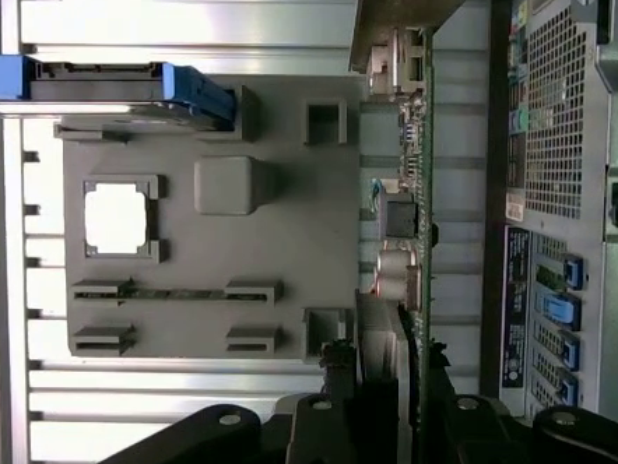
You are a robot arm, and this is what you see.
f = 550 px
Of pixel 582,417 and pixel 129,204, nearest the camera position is pixel 582,417.
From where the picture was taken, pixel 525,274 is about 39 centimeters away.
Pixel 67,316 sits 43 centimeters from the camera.
